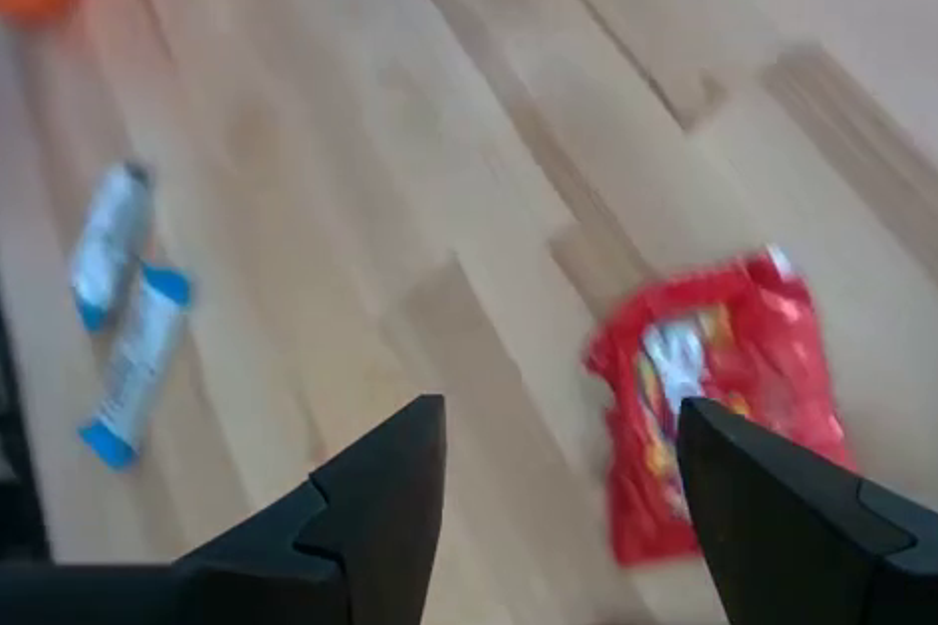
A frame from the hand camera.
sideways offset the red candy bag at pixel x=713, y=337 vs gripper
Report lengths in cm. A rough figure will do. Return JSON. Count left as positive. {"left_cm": -4}
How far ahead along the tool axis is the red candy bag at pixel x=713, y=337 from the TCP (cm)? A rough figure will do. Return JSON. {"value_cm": 7}
